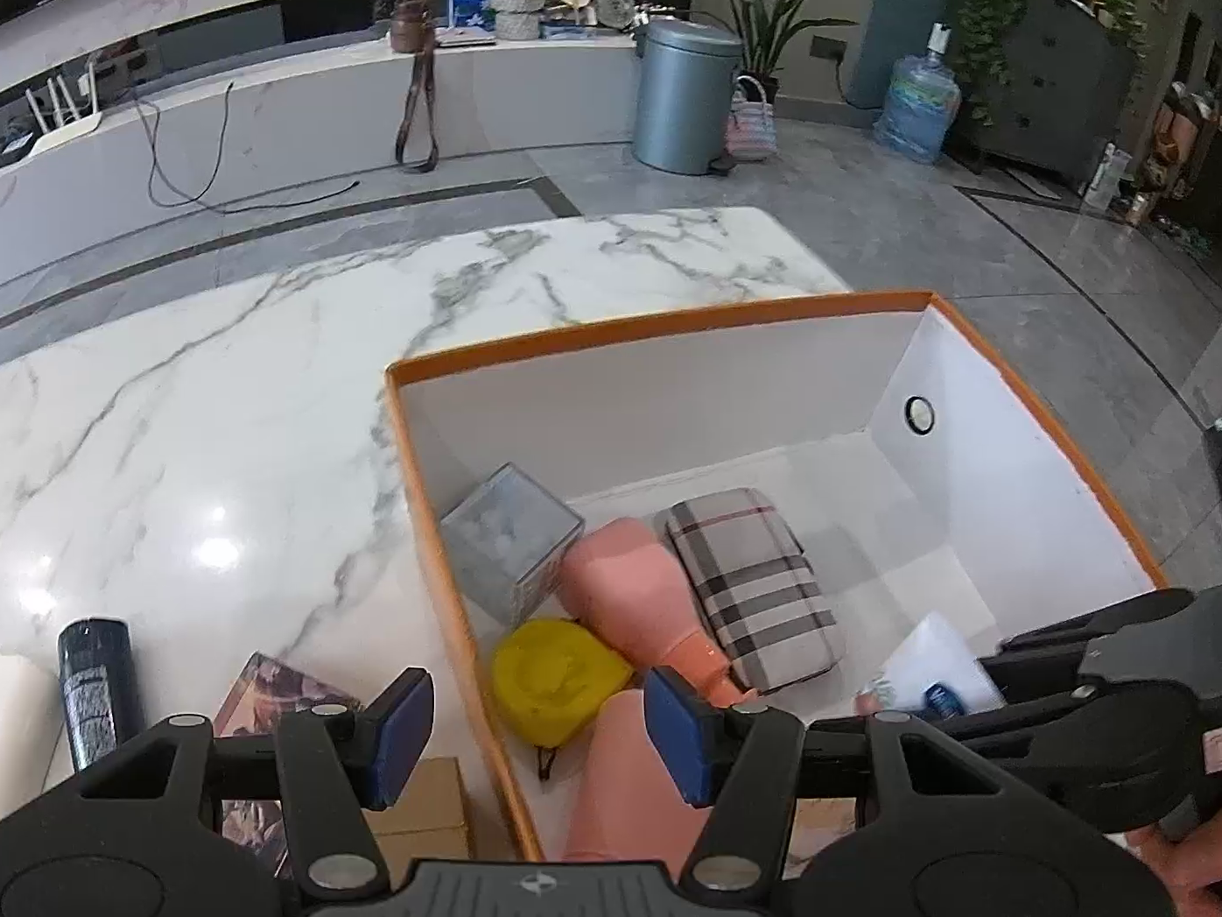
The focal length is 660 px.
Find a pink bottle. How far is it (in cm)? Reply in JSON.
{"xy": [619, 579], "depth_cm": 26.5}
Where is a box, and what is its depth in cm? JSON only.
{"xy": [424, 824], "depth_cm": 19.3}
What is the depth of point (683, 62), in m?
1.248
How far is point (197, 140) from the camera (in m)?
1.190
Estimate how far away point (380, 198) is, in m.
1.355
